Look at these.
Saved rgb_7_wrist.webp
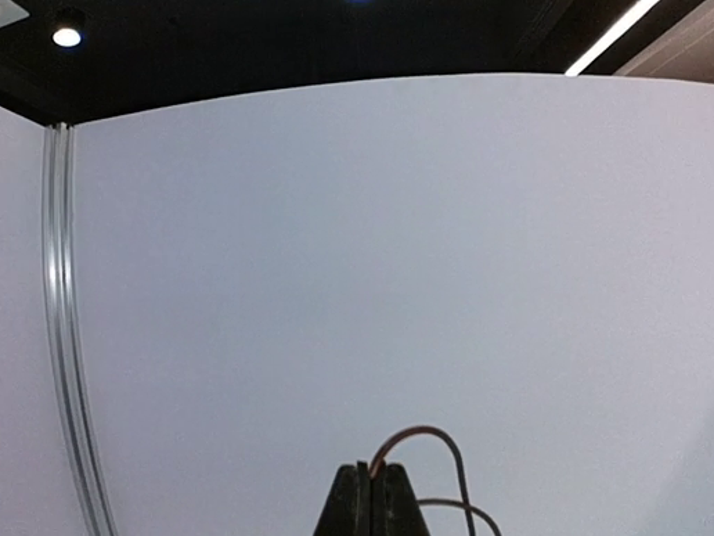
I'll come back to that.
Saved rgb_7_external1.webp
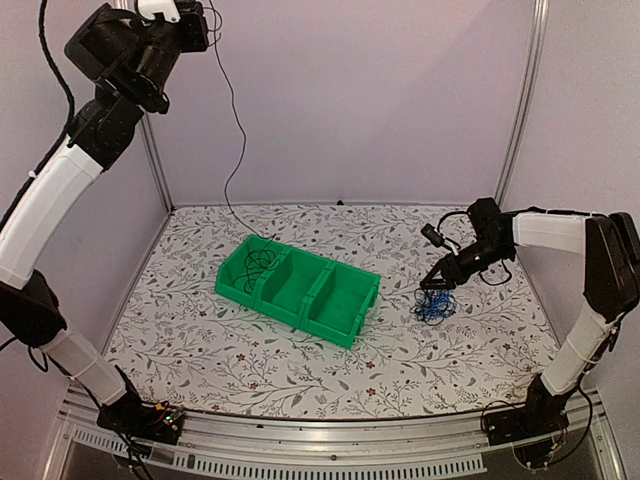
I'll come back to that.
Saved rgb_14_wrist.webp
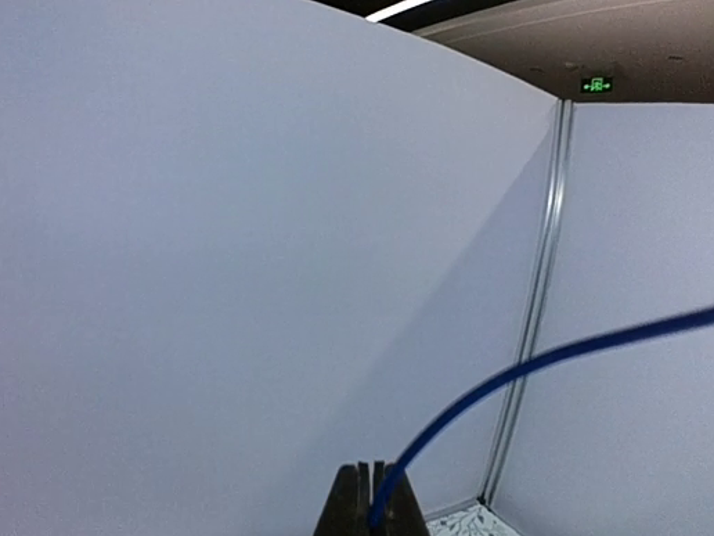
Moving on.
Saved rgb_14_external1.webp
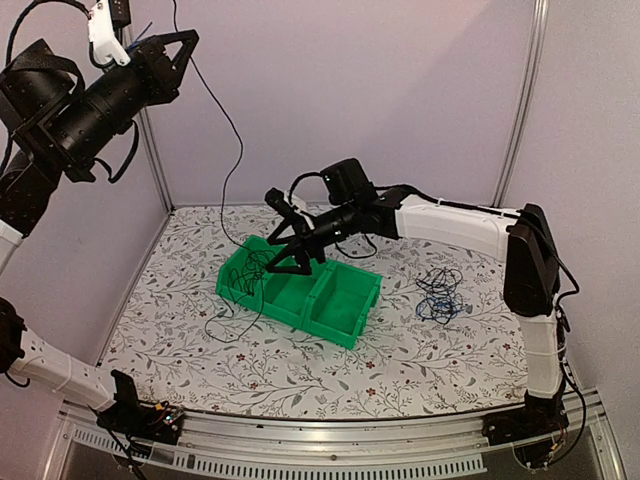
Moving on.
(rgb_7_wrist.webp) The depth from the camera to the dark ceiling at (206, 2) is three thousand eighty-four millimetres.
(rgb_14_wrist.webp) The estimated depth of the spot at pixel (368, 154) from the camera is seven hundred eleven millimetres.
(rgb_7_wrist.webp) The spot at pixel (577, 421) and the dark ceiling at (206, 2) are three thousand six hundred sixty-eight millimetres apart.
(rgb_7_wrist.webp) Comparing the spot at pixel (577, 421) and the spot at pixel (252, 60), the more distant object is the spot at pixel (252, 60).
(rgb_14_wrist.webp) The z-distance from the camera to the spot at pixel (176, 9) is five hundred twenty-three millimetres.
